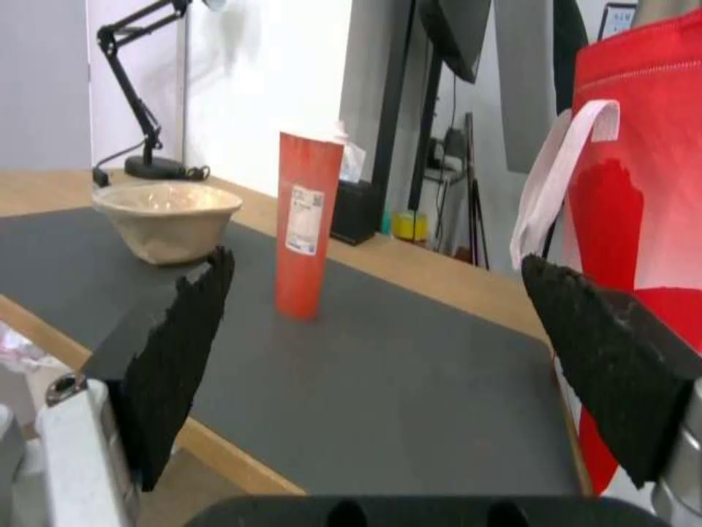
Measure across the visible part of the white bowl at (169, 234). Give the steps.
Physical size ~ 12.5 cm
Edges: (166, 182), (171, 263)
Size in pixels = sqrt((171 - 166)**2 + (263 - 182)**2) = 81 px
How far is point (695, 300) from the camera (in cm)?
20.2
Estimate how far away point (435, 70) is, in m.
1.401
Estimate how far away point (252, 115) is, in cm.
98.0
